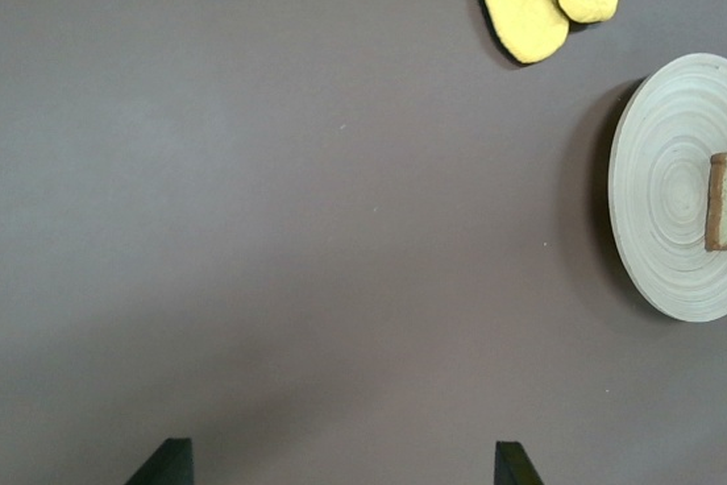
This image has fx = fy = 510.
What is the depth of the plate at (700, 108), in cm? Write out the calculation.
Physical size ≈ 28.7 cm
Edge pixels: (674, 316), (712, 55)
Size in the image = √((712 - 674)² + (316 - 55)²) = 264 px
Distance = focal length × physical size / size in the image = 510 × 28.7 / 264 = 55.4 cm
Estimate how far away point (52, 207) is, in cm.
35.0
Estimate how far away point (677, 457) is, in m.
0.63
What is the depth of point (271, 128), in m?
0.41
